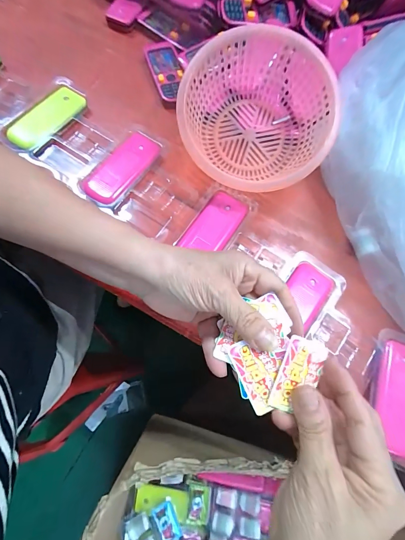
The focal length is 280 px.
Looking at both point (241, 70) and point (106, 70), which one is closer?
point (241, 70)

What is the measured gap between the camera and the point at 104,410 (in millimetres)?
855

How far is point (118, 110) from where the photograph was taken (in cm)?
38.0

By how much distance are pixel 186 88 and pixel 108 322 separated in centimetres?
75.0

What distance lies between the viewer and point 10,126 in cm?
35.1

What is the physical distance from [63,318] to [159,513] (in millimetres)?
324

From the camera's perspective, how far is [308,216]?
1.081ft

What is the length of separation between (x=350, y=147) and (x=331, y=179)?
0.037m

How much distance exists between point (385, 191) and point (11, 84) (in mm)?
471

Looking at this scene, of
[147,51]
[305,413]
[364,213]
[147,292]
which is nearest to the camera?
[305,413]

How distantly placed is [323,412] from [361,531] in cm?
5.8

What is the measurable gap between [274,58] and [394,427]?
414 millimetres

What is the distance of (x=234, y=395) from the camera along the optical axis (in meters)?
0.842

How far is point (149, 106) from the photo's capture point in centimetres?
37.9

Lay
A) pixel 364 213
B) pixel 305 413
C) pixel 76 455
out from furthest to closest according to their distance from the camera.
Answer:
pixel 76 455, pixel 364 213, pixel 305 413

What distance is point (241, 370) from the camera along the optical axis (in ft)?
0.677

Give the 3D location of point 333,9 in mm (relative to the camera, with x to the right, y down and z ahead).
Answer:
(164, -327, 350)

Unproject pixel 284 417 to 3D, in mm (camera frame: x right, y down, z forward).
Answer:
(58, 104, 197)

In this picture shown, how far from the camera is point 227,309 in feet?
0.653

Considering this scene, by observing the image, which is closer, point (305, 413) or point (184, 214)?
point (305, 413)

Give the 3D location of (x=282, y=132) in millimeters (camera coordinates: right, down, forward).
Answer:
(101, -176, 355)

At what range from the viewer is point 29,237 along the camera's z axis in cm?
22.3

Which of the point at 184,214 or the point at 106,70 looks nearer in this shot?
the point at 184,214
